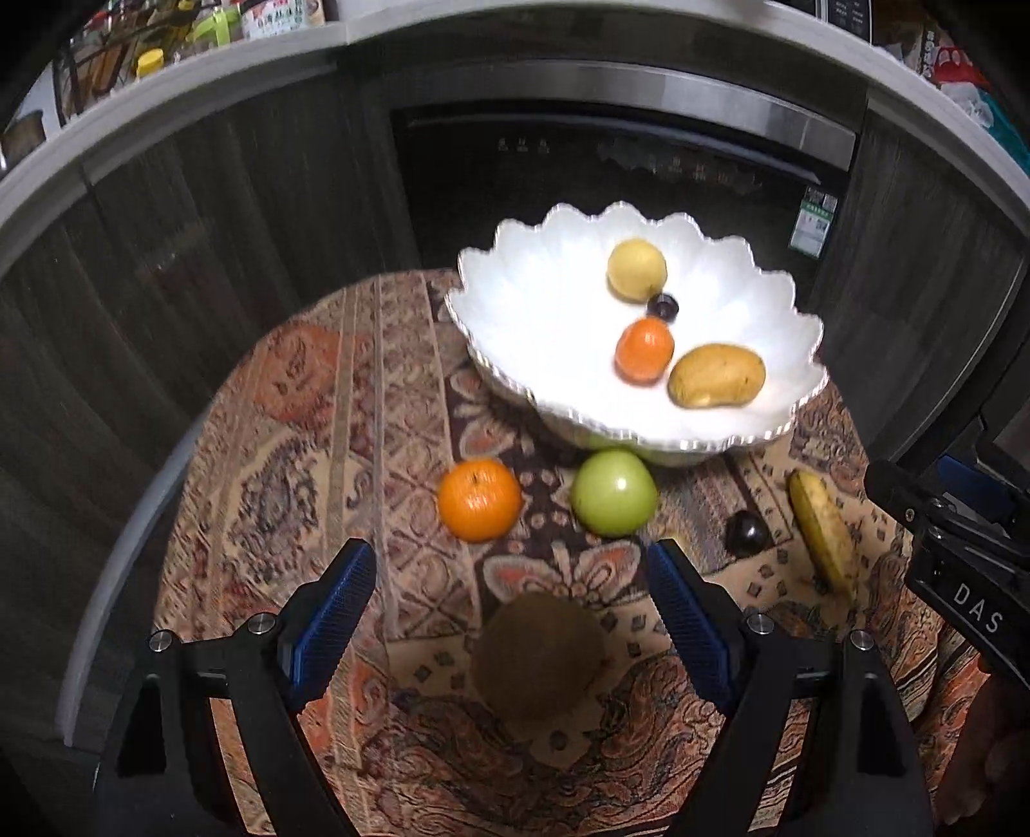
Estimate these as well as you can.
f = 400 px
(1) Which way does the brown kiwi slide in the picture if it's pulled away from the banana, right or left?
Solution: left
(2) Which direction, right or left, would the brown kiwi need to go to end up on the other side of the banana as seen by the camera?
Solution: right
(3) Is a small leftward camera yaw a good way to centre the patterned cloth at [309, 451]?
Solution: yes
